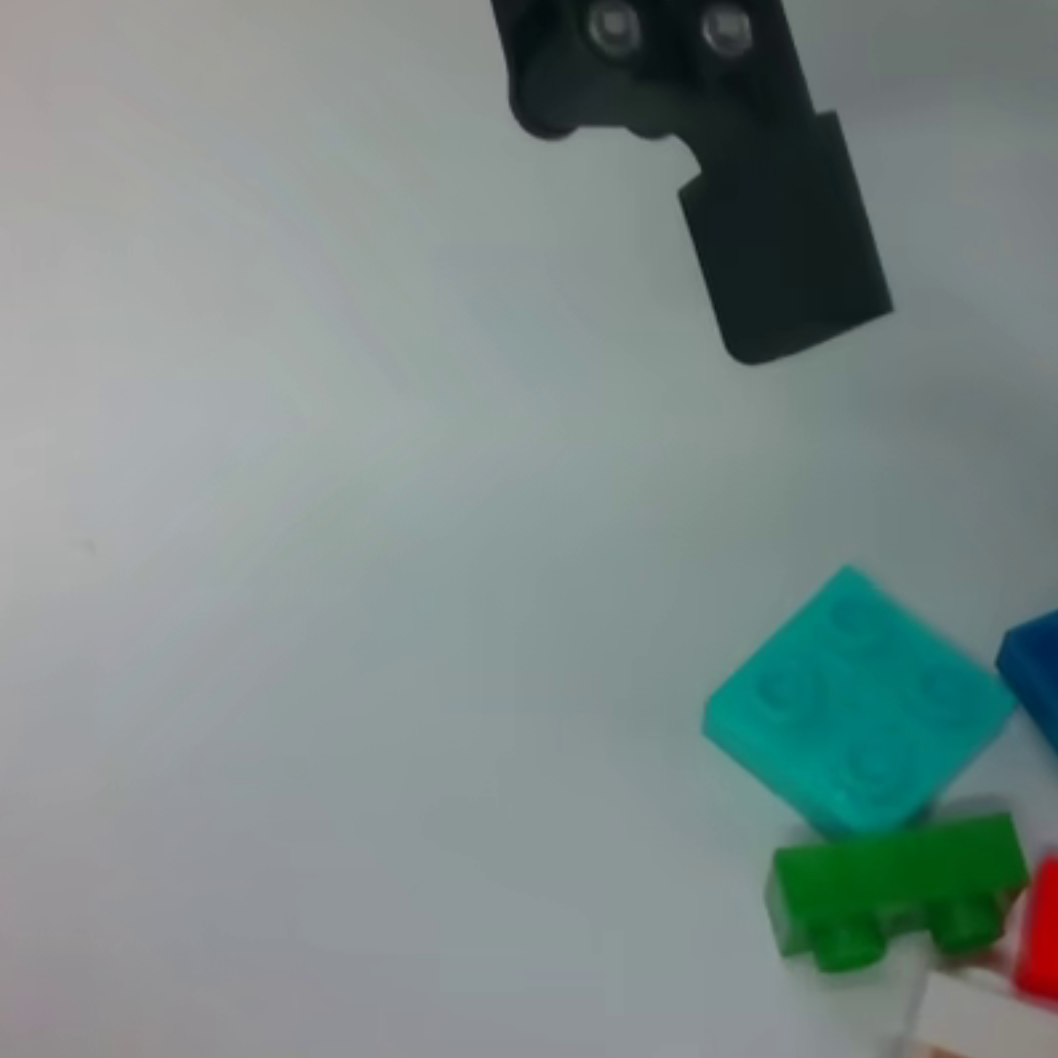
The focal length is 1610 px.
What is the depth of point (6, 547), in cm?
24.8
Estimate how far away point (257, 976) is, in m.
0.21
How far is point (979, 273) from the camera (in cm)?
27.5
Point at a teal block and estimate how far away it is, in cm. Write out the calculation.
Position in the image: (856, 710)
Edges: (776, 632), (937, 793)
Apparent size = sqrt((937 - 776)**2 + (793 - 632)**2) = 228 px
True size ~ 3.1 cm
Distance = focal length * true size / apparent size = 1610 * 3.1 / 228 = 21.9 cm
